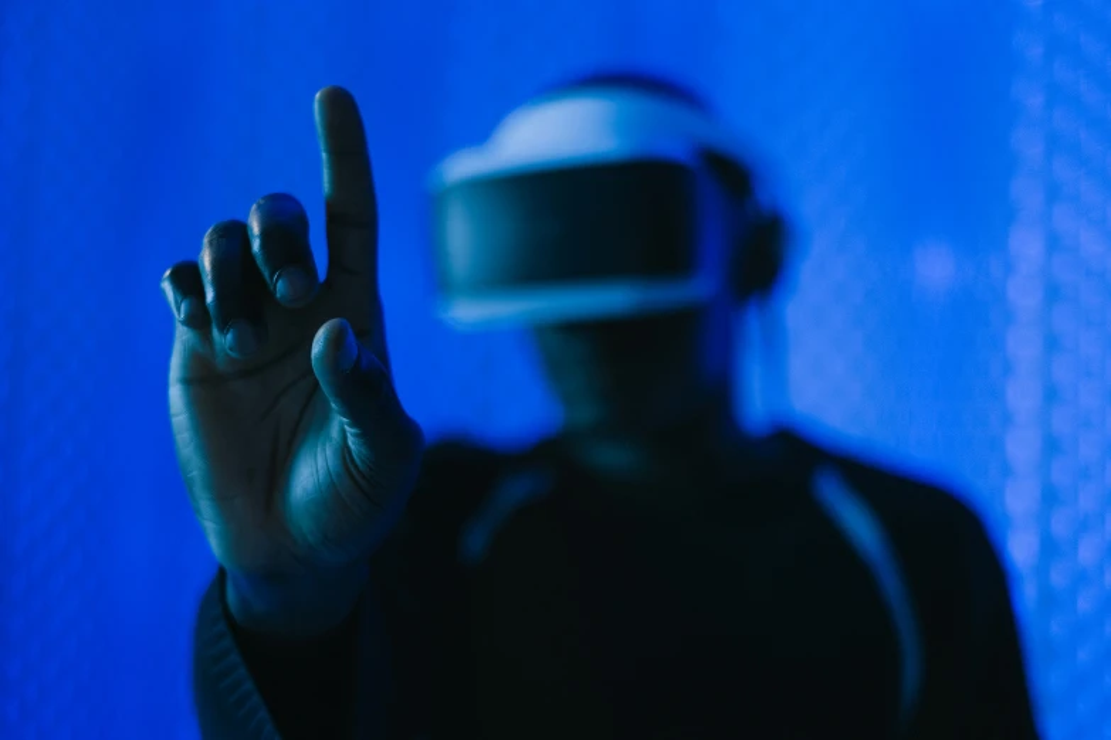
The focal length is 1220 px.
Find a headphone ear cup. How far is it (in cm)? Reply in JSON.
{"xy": [759, 257], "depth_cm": 85.0}
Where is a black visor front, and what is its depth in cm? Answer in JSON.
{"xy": [568, 227], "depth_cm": 75.2}
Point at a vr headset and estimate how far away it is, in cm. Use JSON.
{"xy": [583, 213], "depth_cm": 75.1}
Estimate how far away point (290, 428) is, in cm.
62.0
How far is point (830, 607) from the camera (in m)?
0.819
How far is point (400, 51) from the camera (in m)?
0.918
